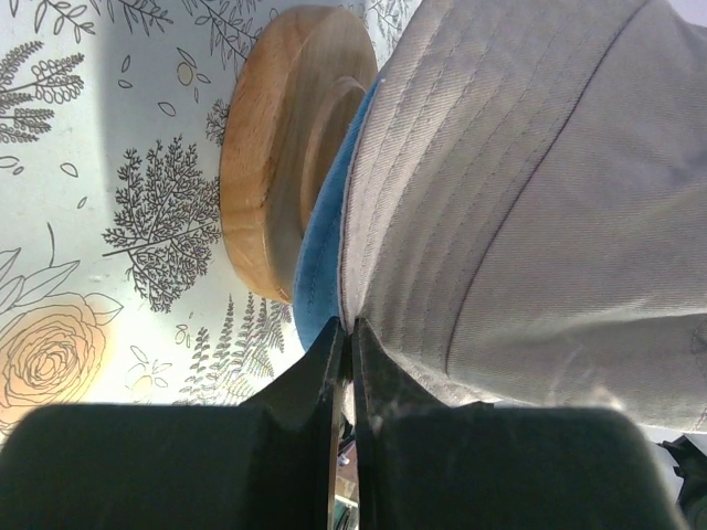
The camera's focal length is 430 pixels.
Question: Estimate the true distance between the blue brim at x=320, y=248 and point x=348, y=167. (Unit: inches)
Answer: Approx. 1.1 in.

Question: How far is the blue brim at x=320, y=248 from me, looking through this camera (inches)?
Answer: Approx. 5.7 in.

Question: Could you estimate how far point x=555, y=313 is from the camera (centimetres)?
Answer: Approx. 16.6 cm.

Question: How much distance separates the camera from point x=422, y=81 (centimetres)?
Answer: Approx. 13.7 cm.

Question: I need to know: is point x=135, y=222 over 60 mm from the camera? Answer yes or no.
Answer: Yes.

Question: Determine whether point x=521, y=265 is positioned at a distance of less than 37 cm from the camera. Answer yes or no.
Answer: Yes.

